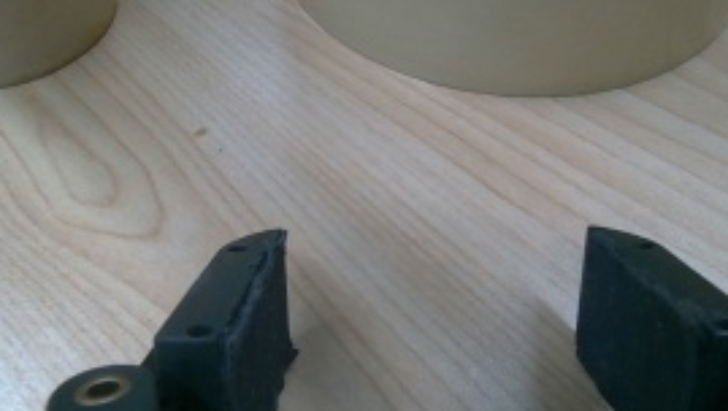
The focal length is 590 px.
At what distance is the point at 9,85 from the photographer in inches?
5.76

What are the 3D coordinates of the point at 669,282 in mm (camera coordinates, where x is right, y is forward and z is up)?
(37, 70, -9)

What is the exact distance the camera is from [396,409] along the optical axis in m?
0.101

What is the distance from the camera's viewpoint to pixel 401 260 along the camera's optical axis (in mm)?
117

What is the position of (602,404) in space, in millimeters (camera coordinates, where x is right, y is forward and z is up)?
(42, 100, -35)

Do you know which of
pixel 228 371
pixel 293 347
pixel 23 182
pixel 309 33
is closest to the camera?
pixel 228 371

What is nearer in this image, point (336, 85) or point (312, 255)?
point (312, 255)

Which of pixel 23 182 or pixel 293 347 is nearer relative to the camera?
pixel 293 347

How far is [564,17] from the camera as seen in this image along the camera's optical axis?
0.121m

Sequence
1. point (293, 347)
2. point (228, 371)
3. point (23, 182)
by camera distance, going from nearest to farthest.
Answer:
point (228, 371), point (293, 347), point (23, 182)

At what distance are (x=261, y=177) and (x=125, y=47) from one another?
0.057 m

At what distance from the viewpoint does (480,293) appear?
11.2 centimetres

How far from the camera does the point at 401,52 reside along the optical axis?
14.0 centimetres

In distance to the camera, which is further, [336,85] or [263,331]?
[336,85]

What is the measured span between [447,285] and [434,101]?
0.048 m

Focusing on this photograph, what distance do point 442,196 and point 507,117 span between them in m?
0.027

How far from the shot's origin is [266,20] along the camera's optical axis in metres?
0.157

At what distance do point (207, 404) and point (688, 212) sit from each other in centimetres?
10.4

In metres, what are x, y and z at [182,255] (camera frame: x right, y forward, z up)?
(-0.036, 0.119, -0.010)

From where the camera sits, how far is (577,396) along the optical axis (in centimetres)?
10.0

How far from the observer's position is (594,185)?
12.5cm

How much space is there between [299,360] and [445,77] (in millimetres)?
75

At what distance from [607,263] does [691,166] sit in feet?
0.202
